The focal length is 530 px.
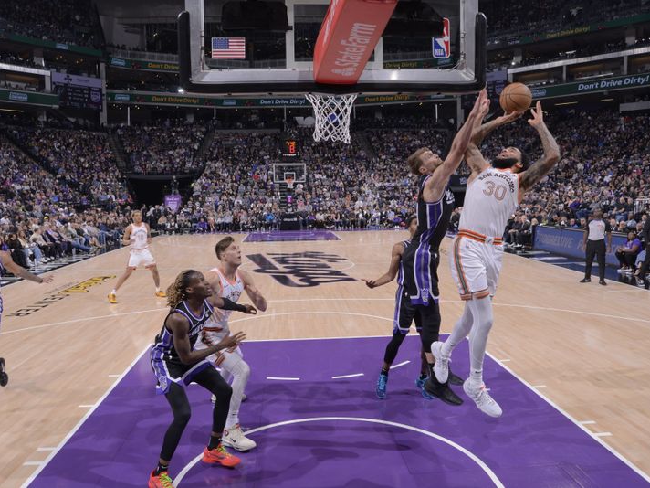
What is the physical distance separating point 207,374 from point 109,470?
1032 mm

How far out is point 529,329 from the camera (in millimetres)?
7862

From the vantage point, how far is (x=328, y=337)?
24.7 feet

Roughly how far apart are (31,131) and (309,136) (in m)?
17.2

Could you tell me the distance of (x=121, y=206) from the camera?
28.4 m

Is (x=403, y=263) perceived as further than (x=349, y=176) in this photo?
No

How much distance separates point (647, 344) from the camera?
6.99 meters

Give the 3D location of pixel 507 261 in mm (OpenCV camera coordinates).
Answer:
(5296, 518, 15492)

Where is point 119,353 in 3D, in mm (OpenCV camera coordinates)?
(-2684, 1422, 6899)

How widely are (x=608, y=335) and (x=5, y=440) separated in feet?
23.9

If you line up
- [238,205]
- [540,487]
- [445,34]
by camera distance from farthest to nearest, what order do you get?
[238,205] > [445,34] > [540,487]

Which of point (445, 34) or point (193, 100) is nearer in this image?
point (445, 34)

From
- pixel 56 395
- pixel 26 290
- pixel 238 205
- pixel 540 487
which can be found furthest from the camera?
pixel 238 205

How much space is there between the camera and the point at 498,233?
13.8ft

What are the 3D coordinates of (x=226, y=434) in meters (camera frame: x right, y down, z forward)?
(-0.78, 1.51, 4.20)

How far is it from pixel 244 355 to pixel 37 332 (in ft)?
12.0

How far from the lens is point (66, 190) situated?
2765 centimetres

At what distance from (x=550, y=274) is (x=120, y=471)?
11521mm

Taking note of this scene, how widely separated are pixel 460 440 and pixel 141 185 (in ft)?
109

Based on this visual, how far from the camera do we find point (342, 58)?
6.52 m

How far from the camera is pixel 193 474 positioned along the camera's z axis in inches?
150

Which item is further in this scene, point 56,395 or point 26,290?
point 26,290

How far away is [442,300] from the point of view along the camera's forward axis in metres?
10.1
